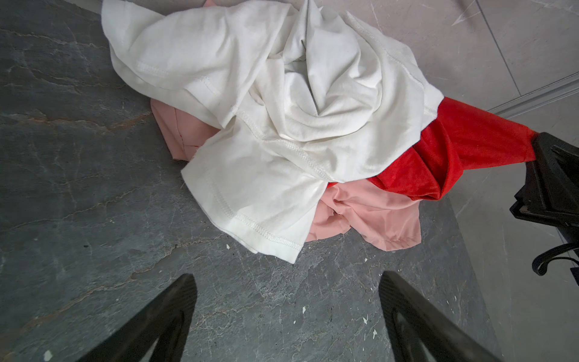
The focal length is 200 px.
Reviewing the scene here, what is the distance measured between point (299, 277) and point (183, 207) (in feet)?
0.49

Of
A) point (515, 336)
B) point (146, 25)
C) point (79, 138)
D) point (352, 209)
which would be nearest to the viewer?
point (79, 138)

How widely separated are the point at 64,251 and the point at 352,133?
248mm

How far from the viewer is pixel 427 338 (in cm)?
6.2

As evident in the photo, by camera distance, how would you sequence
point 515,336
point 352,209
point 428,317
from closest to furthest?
point 428,317 → point 352,209 → point 515,336

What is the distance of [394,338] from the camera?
0.08 m

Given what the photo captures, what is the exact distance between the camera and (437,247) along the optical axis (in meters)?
0.47

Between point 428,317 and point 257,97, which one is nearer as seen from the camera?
point 428,317

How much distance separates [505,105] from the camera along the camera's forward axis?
1.861 ft

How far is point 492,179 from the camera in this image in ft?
1.94

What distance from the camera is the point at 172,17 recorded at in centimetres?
18.6

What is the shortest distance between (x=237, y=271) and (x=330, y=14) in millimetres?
286

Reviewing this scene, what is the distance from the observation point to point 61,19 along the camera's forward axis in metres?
0.18

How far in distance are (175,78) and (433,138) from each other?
287mm

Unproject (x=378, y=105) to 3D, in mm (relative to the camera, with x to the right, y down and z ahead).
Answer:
(93, -66, 212)

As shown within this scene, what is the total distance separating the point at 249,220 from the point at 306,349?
0.506 feet

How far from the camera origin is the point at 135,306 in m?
0.15

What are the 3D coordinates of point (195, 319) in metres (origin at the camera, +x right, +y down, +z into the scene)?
(-0.081, 0.117, 0.173)

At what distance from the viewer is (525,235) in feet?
1.77

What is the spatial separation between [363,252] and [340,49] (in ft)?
0.87

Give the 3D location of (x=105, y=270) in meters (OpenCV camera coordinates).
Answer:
(-0.138, 0.068, 0.152)

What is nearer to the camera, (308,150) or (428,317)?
(428,317)
